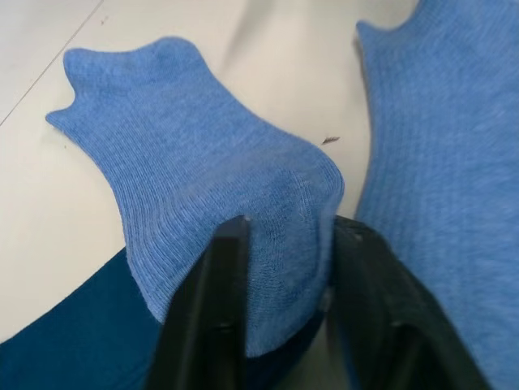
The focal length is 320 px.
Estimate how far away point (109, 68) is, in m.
0.169
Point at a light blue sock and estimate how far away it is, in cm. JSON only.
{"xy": [188, 160], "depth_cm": 13.4}
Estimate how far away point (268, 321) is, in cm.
8.8
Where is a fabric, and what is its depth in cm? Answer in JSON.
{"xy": [96, 340], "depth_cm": 11.5}
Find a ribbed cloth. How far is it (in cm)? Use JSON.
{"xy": [440, 197], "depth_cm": 10.1}
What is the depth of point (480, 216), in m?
0.096
